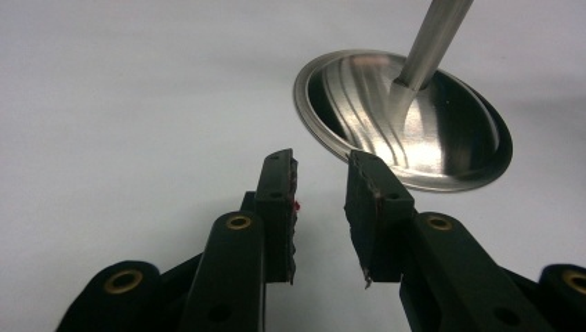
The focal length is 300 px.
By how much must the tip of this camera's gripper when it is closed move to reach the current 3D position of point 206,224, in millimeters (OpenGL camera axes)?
(-47, -24, -19)

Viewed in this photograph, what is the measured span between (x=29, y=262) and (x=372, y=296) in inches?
5.13

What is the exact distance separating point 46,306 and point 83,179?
56mm

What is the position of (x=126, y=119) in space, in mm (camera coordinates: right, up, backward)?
(-93, 26, -166)

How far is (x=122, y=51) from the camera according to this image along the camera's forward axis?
21.0cm

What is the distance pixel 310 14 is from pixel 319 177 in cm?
20.8

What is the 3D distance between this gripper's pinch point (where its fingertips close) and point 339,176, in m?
0.049

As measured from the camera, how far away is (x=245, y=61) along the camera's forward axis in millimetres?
222

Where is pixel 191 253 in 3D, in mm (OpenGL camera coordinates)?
(-41, -35, -121)

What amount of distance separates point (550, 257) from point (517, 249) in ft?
0.052

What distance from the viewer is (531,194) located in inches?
6.61

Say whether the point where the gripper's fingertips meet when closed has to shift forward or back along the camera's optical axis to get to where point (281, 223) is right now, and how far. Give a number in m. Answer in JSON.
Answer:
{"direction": "back", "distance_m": 0.036}

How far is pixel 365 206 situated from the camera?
0.084 m

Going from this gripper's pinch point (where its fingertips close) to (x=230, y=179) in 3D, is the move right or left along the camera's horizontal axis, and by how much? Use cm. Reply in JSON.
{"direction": "left", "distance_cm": 4.1}

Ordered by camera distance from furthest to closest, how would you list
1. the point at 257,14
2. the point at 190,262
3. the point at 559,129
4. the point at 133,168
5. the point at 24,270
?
the point at 257,14 > the point at 559,129 > the point at 133,168 > the point at 24,270 > the point at 190,262

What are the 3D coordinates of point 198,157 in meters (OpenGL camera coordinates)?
(-0.049, 0.005, -0.155)

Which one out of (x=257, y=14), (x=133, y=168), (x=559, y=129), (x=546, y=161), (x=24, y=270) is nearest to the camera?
(x=24, y=270)

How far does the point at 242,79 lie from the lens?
0.206 metres

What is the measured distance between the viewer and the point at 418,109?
0.198 m

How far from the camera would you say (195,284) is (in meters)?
0.054

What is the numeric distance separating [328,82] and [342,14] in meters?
0.138

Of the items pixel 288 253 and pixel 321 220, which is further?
pixel 321 220

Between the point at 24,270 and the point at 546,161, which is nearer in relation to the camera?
the point at 24,270

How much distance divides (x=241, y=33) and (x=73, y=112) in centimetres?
14.1

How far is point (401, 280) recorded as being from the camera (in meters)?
0.076

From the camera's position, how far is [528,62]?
28.6 centimetres

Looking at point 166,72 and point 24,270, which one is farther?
point 166,72
